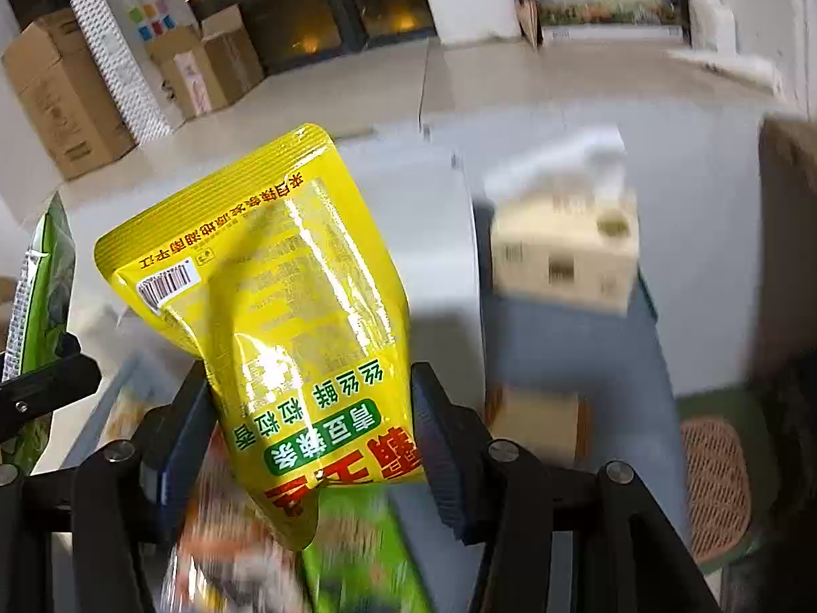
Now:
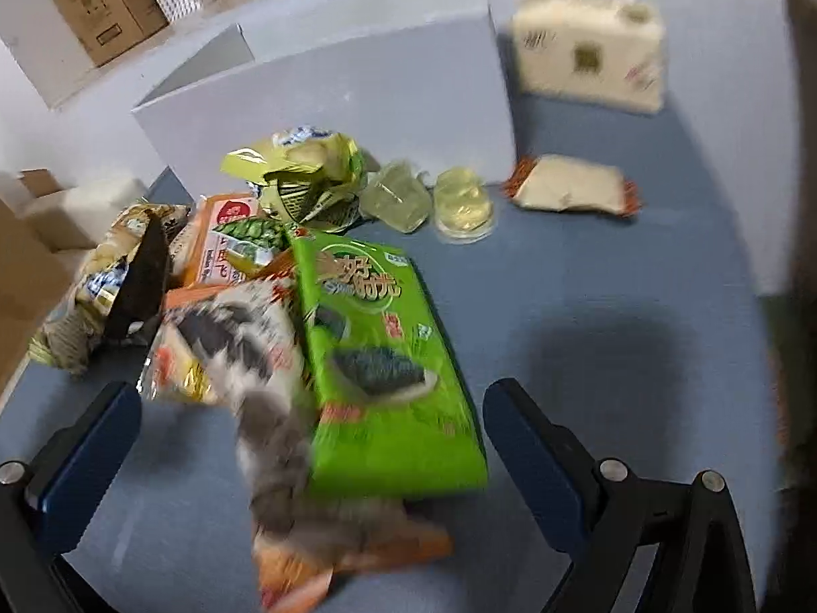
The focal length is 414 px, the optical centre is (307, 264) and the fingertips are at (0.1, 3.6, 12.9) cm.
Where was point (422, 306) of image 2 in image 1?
[399, 546]
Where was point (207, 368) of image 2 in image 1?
[232, 608]
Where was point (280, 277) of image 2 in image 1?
[285, 549]
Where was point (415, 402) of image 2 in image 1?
out of view
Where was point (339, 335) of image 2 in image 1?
[338, 594]
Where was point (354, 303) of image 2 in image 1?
[347, 565]
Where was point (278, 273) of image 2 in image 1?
[283, 546]
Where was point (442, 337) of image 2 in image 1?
[415, 569]
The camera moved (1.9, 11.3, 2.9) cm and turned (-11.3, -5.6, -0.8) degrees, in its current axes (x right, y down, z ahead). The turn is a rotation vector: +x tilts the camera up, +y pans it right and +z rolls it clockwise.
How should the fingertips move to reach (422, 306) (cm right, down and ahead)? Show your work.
Same point in image 1: (399, 546)
Lens distortion: too large to triangulate
Depth by eye ≈ 19.6 cm
Right of the camera ≈ 5.6 cm
Down from the camera ≈ 2.1 cm
From the fingertips = (right, down, depth) - fingertips = (5.6, 2.1, 19.6) - (0.1, 3.6, 12.9) = (5.5, -1.5, 6.7) cm
Between the fingers? no
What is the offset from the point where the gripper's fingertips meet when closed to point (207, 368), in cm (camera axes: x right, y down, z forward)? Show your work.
Same point in image 1: (232, 608)
Lens distortion: too large to triangulate
Depth by eye ≈ 17.0 cm
Right of the camera ≈ -4.3 cm
Down from the camera ≈ 4.5 cm
From the fingertips = (right, down, depth) - fingertips = (-4.3, 4.5, 17.0) - (0.1, 3.6, 12.9) = (-4.4, 0.9, 4.1) cm
Between the fingers? no
